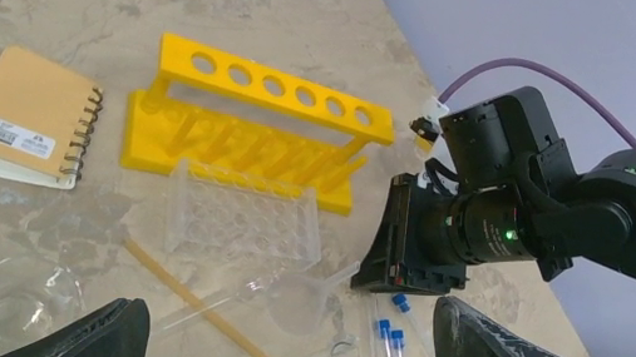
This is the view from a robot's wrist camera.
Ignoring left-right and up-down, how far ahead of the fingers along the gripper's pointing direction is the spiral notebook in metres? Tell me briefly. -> Approx. 0.248 m.
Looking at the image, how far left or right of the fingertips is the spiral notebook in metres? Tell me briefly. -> That's 0.216 m left.
